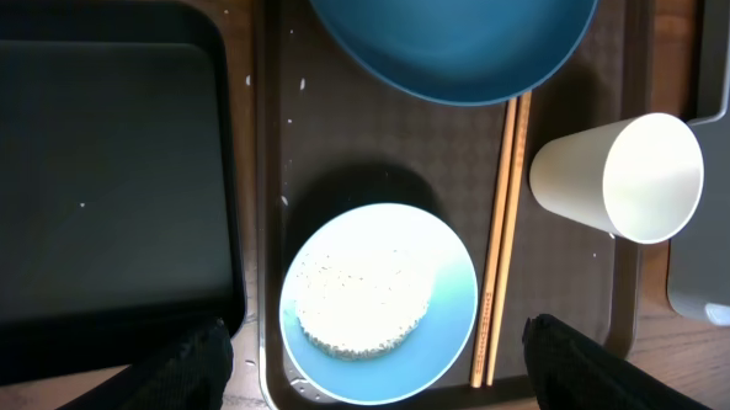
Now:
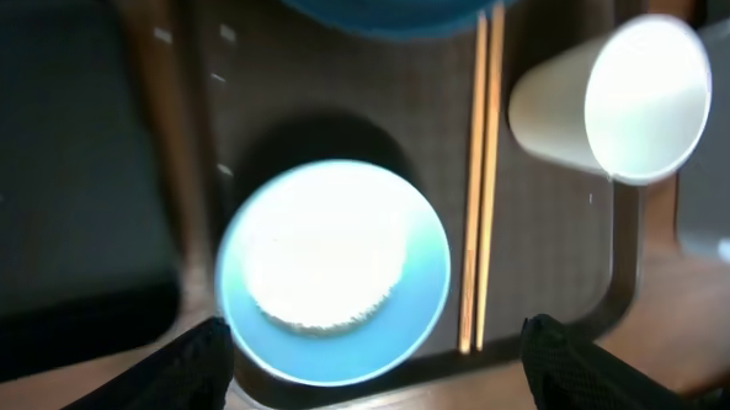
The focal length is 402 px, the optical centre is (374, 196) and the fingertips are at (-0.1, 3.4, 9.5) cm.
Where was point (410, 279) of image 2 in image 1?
[434, 314]
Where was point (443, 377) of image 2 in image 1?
out of view
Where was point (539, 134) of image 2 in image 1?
[556, 194]
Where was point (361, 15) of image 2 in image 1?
[420, 83]
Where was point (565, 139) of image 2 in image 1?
[582, 202]
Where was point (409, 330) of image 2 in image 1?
[435, 360]
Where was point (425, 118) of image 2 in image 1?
[458, 172]
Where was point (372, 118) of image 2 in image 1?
[414, 167]
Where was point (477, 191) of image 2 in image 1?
[498, 238]
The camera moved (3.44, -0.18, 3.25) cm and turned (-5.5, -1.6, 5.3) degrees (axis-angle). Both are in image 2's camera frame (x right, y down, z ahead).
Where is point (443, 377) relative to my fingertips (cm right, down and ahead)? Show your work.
Same point in image 1: out of view, so can't triangulate
Depth ≈ 27.2 cm
Right of the camera = (x - centre x) * depth / focal length = (443 - 374) * 27.2 / 402 = 4.7 cm
Down from the camera = (y - centre y) * depth / focal length = (377 - 196) * 27.2 / 402 = 12.2 cm
From the fingertips = (right, down, depth) - fingertips = (4.7, 12.2, 27.2) - (-0.1, 3.4, 9.5) = (4.8, 8.8, 17.7) cm
Between the fingers? no
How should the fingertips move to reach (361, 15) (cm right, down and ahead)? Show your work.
Same point in image 1: (420, 83)
Lens distortion: small
Without the rotation = (420, 83) rotated by (5.5, 1.6, -5.3) degrees = (420, 35)
Disparity in x = 420 - 361 = 59 px
Pixels from centre = 420 - 374 = 46 px
Depth = (focal length * move right - pixels from centre * move ahead) / disparity = (402 * 3.44 - 46 * 3.25) / 59 = (1382.88 - 149.5) / 59 = 1233.38 / 59 = 20.9 cm
Right of the camera = (x - centre x) * depth / focal length = (361 - 374) * 20.9 / 402 = -0.7 cm
Down from the camera = (y - centre y) * depth / focal length = (15 - 196) * 20.9 / 402 = -9.4 cm
From the fingertips = (right, down, depth) - fingertips = (-0.7, -9.4, 20.9) - (-0.1, 3.4, 9.5) = (-0.6, -12.8, 11.4) cm
Between the fingers? no
